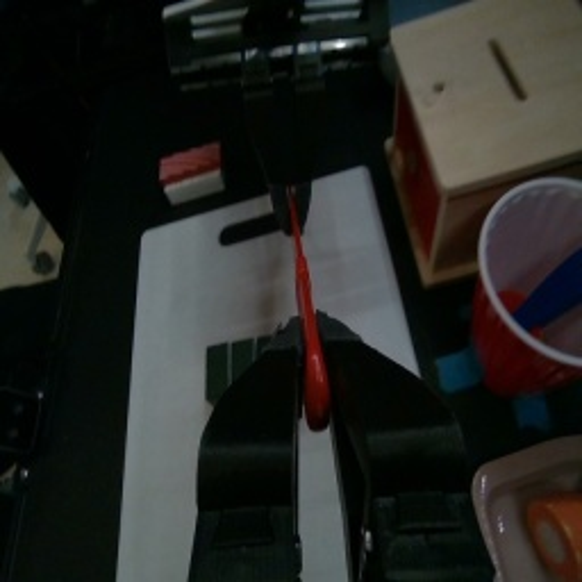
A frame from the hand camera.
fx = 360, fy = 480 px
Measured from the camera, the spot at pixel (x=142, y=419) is 36.0cm away.
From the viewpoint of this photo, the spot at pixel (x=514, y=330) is 21.5cm away.
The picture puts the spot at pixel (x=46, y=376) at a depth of 40.2cm.
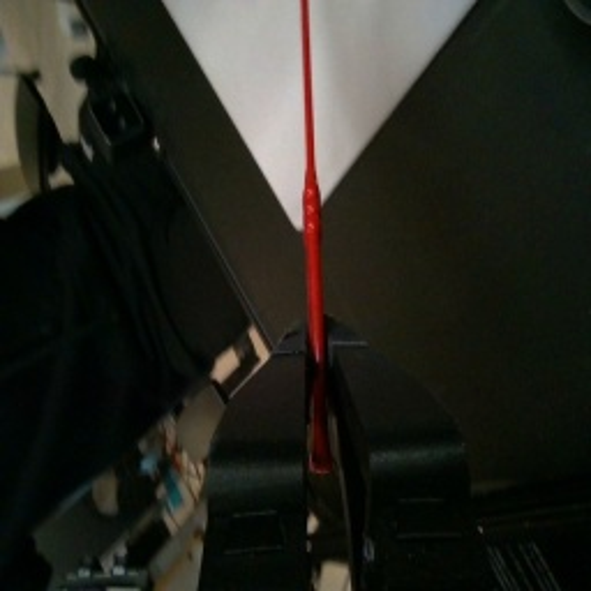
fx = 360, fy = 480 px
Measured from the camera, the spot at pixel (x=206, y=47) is 32.0cm away.
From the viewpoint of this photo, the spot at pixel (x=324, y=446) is 11.3cm away.
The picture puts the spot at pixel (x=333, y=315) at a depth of 32.6cm.
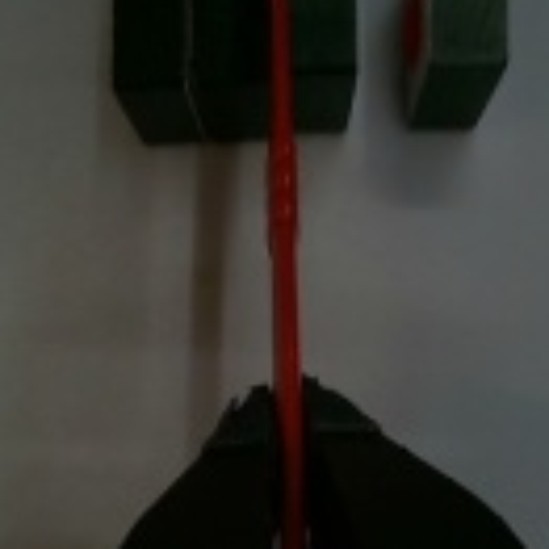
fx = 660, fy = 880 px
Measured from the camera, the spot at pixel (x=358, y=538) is 8.3cm away.
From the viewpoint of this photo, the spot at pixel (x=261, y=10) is 19.5cm away.
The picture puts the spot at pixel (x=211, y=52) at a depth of 19.4cm.
